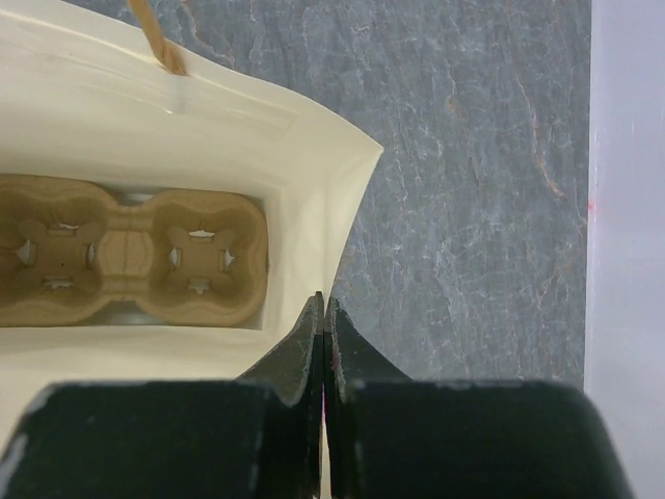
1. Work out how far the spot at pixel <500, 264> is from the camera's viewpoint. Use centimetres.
I'd estimate 52.4 cm.
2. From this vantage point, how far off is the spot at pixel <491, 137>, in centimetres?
Maybe 52.6 cm.
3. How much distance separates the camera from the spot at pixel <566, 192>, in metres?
It's about 0.581 m away.
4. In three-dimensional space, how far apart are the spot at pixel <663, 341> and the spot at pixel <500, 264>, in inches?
About 8.9 in, straight-line.
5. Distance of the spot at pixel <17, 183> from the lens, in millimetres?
Maybe 286 mm.
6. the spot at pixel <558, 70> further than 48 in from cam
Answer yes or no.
no
